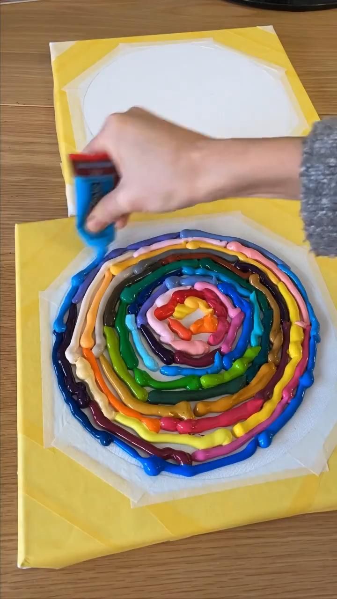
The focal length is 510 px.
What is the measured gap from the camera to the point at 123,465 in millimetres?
408

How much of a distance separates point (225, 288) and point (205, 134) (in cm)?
23

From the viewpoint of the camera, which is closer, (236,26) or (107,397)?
(107,397)

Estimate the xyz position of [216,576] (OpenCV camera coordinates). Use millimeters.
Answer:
(35, 201, 374)

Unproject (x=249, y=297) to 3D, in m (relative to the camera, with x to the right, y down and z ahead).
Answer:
(0.08, 0.00, 0.50)

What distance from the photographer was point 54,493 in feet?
1.28

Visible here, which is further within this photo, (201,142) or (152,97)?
(152,97)

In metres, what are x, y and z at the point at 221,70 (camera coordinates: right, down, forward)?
(0.07, -0.31, 0.69)

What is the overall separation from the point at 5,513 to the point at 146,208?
25cm

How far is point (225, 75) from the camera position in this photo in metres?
0.69

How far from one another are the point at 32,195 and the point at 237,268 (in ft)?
0.77

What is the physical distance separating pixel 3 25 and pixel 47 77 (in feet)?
0.36

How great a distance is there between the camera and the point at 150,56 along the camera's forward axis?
27.5 inches

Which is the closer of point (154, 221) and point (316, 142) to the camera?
point (316, 142)

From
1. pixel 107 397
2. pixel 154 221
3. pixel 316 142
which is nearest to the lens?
pixel 316 142

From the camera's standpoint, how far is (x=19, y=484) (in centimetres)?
39

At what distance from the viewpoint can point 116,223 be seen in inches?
15.9

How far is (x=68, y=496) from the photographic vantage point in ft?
1.28

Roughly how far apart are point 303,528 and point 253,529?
39 mm

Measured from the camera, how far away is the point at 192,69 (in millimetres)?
694

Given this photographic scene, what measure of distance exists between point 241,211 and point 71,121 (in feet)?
0.77

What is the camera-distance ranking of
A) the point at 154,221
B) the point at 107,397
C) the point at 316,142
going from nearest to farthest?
the point at 316,142 < the point at 107,397 < the point at 154,221

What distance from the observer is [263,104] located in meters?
0.67
